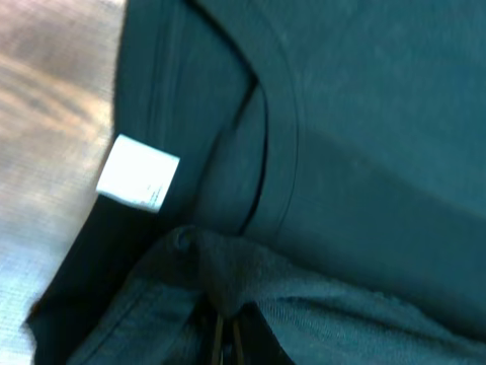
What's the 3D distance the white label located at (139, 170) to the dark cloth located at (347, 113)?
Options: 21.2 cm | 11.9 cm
11.9 cm
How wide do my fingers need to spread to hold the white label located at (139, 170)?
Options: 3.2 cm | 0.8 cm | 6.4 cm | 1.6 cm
3.2 cm
